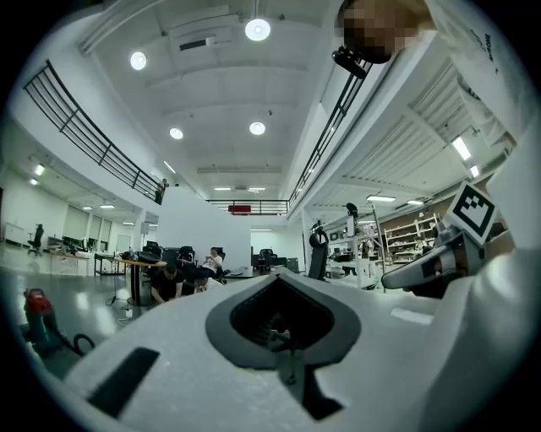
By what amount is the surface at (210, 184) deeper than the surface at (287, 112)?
4.48 metres
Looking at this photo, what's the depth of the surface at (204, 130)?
4.64 metres
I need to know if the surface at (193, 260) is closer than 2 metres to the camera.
no
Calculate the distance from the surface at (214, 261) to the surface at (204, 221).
1.91 metres
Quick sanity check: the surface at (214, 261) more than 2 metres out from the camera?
yes
